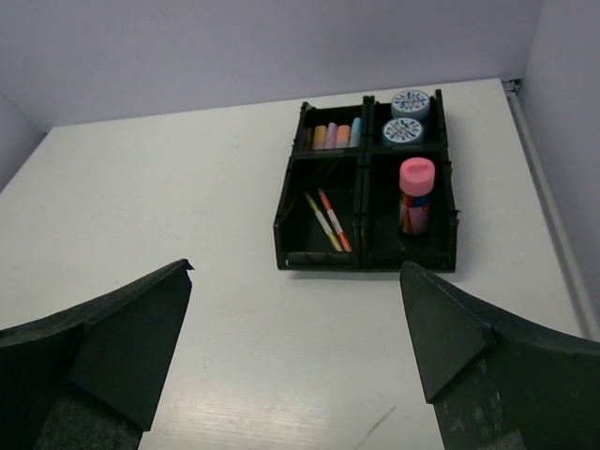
end effector lateral offset to the black four-compartment tray at (281, 225) (m): left 0.034
the pink bottle at (415, 193) from gripper fingertips (m): 0.352
end effector to the black four-compartment tray at (281, 225) axial (m): 0.252
